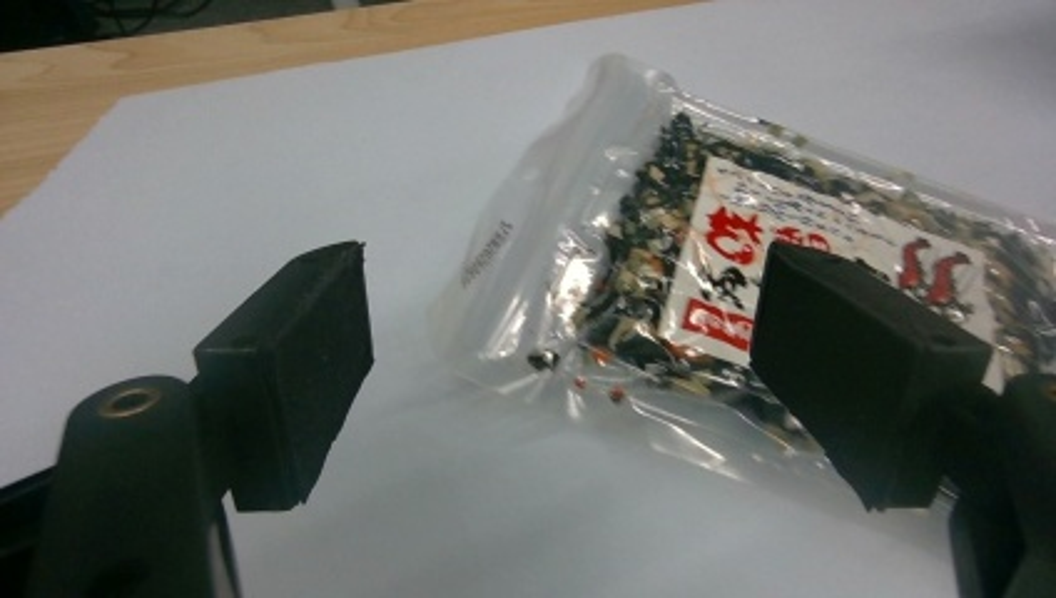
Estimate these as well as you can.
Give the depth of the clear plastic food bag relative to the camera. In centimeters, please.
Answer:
20.1
